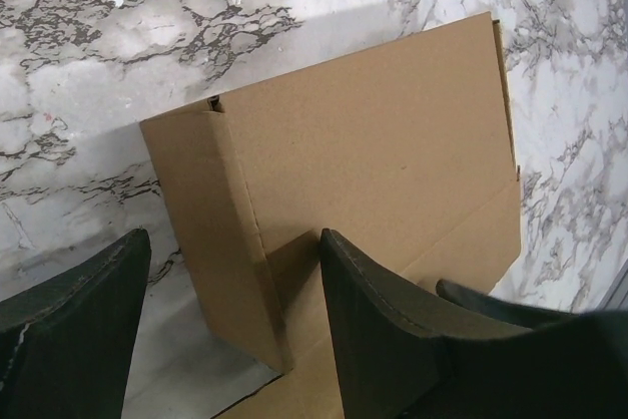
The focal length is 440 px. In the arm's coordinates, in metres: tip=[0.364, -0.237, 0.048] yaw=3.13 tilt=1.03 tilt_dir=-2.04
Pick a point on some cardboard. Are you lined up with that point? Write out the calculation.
Cardboard: at (358, 147)
Where the gripper would land if lowered vertically: (233, 238)
Offset right in the image ≈ 0.042 m
Offset up in the image ≈ 0.032 m
Image right, in the arm's axes = (cos(yaw), sin(yaw)) = (cos(3.13), sin(3.13)) = (-1.000, 0.012)
Image up, in the arm's axes = (-sin(yaw), cos(yaw)) = (-0.012, -1.000)
Move = offset right · image right + offset up · image up = 0.042 · (-1.000, 0.012) + 0.032 · (-0.012, -1.000) = (-0.042, -0.031) m
Goal = tip + move = (0.364, -0.237) + (-0.042, -0.031) = (0.322, -0.268) m
Distance to move = √((-0.042)² + (-0.031)²) = 0.052 m
Lined up (within 0.02 m)? 0.052 ≥ 0.02, so no
